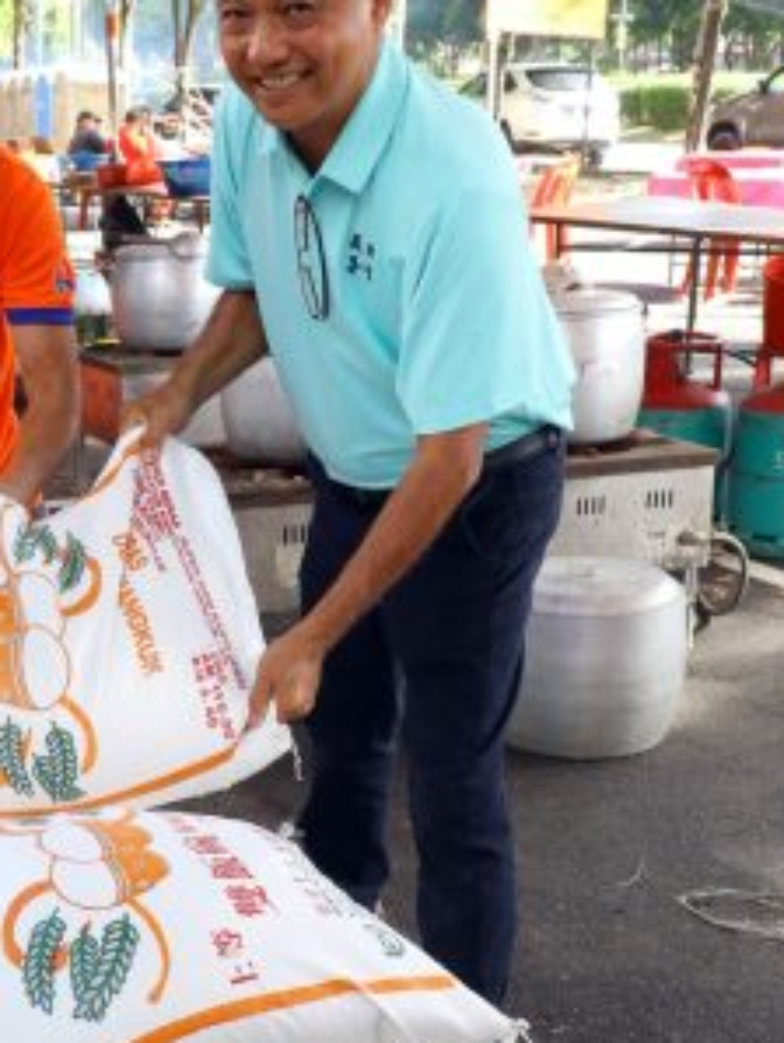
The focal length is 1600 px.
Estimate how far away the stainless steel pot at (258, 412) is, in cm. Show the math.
Opposite edges: (257, 362), (296, 465)
Actual span ≈ 32.5 cm
Span in the image = √((296 − 257)² + (465 − 362)²) = 110 px
Depth = focal length × actual span ÷ span in the image = 1600 × 32.5 ÷ 110 = 472.7 cm
